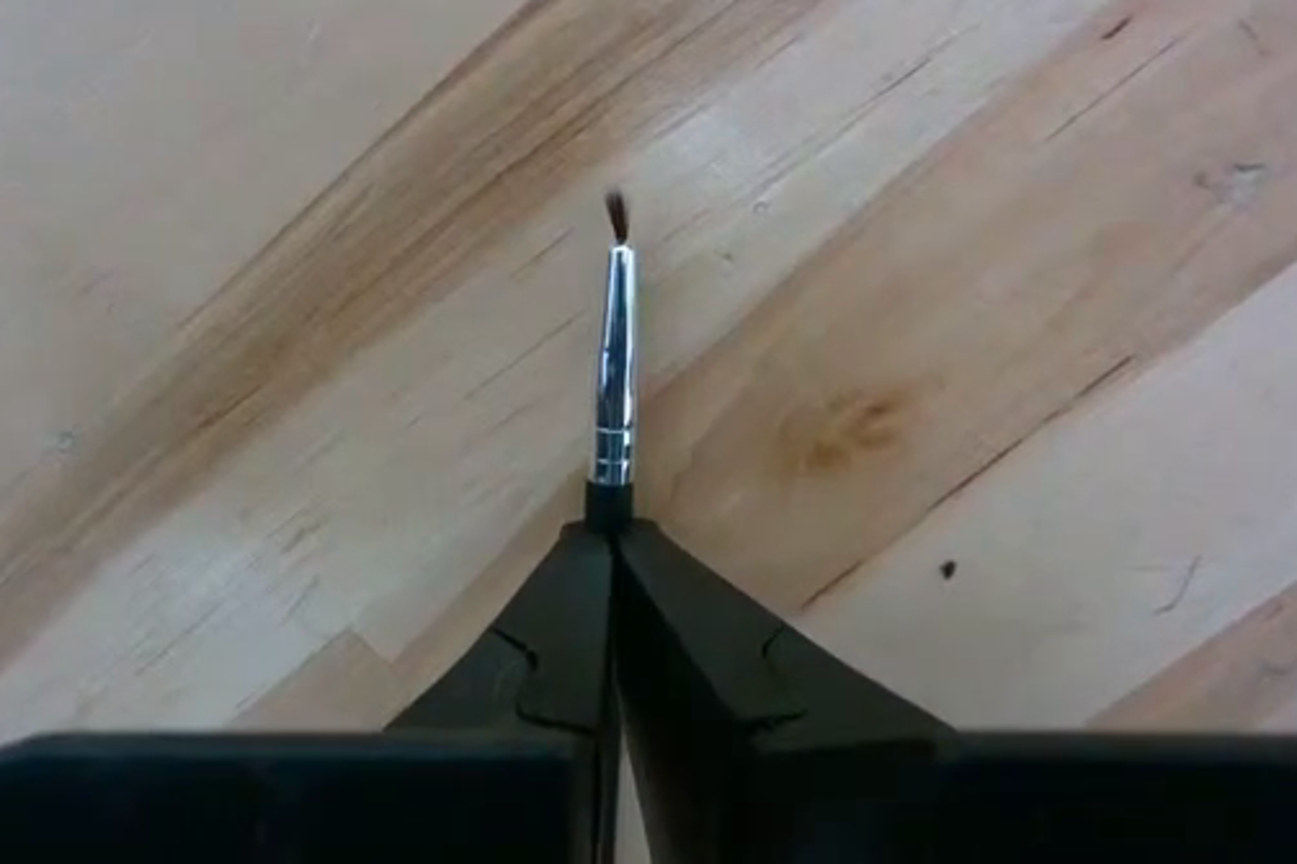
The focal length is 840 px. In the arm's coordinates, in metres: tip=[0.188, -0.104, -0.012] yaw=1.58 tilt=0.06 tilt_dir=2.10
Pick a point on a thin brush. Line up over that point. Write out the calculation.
Thin brush: at (609, 377)
Going straight down, the gripper lands at: (605, 539)
Offset right in the image ≈ 0.000 m
Offset up in the image ≈ 0.023 m
Image right, in the arm's axes = (cos(yaw), sin(yaw)) = (cos(1.58), sin(1.58)) = (-0.009, 1.000)
Image up, in the arm's axes = (-sin(yaw), cos(yaw)) = (-1.000, -0.009)
Move = offset right * image right + offset up * image up = 0.000 * (-0.009, 1.000) + 0.023 * (-1.000, -0.009) = (-0.023, 0.000) m
New position = tip + move = (0.188, -0.104) + (-0.023, 0.000) = (0.165, -0.104) m
Distance to move = sqrt((-0.023)^2 + 0.000^2) = 0.023 m
Lined up before the move (within 0.02 m)? 0.023 >= 0.02, so no
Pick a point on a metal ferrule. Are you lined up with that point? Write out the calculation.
Metal ferrule: at (609, 462)
Going straight down, the gripper lands at: (605, 539)
Offset right in the image ≈ 0.000 m
Offset up in the image ≈ 0.012 m
Image right, in the arm's axes = (cos(yaw), sin(yaw)) = (cos(1.58), sin(1.58)) = (-0.009, 1.000)
Image up, in the arm's axes = (-sin(yaw), cos(yaw)) = (-1.000, -0.009)
Move = offset right * image right + offset up * image up = 0.000 * (-0.009, 1.000) + 0.012 * (-1.000, -0.009) = (-0.012, 0.000) m
New position = tip + move = (0.188, -0.104) + (-0.012, 0.000) = (0.176, -0.104) m
Distance to move = sqrt((-0.012)^2 + 0.000^2) = 0.012 m
Lined up (within 0.02 m)? 0.012 < 0.02, so yes
